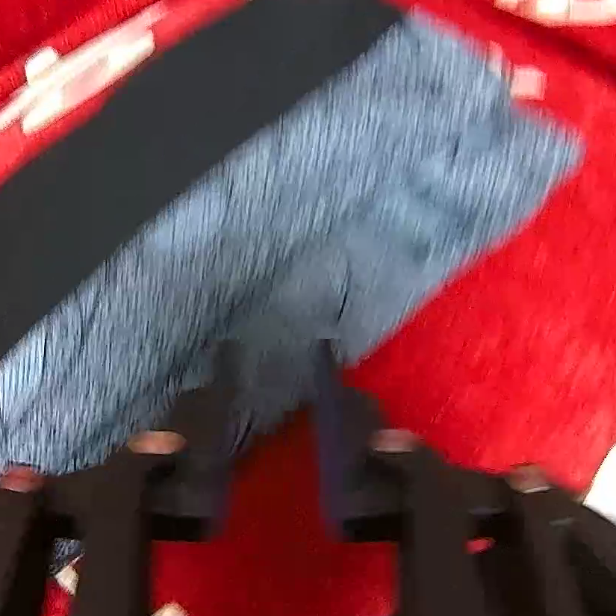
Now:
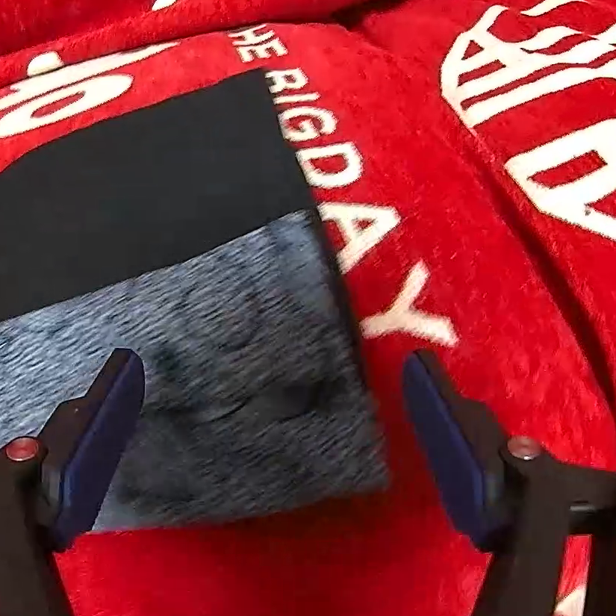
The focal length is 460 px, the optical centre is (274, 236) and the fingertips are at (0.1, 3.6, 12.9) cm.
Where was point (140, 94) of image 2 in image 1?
[173, 34]
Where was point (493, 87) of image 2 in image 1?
out of view
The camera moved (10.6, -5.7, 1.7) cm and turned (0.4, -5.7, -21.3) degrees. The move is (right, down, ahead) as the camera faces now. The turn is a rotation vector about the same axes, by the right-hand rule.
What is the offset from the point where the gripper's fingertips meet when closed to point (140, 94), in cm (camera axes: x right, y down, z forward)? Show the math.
In image 1: (173, 34)
Lens distortion: large, but it has little effect on this depth
With the camera's turn undone = (173, 34) rotated by (-0.4, 5.7, 21.3) degrees = (297, 25)
Disparity in x = 297 − 140 = 157 px
Pixels from centre = 297 − 274 = 23 px
Depth = (focal length × move right − pixels from centre × move ahead) ÷ disparity = (460 × 10.6 − 23 × 1.7) ÷ 157 = (4876 − 39.1) ÷ 157 = 4836.9 ÷ 157 = 30.8 cm
Right of the camera ≈ -9.6 cm
Down from the camera ≈ -10.2 cm
Offset = (right, down, depth) − fingertips = (-9.6, -10.2, 30.8) − (0.1, 3.6, 12.9) = (-9.7, -13.8, 17.9) cm
Between the fingers? no
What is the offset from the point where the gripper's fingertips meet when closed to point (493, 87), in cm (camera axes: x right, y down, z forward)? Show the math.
In image 1: out of view, so can't triangulate
Depth ≈ 28.2 cm
Right of the camera ≈ 15.2 cm
Down from the camera ≈ -10.4 cm
Offset = (right, down, depth) − fingertips = (15.2, -10.4, 28.2) − (0.1, 3.6, 12.9) = (15.1, -14.0, 15.3) cm
Between the fingers? no
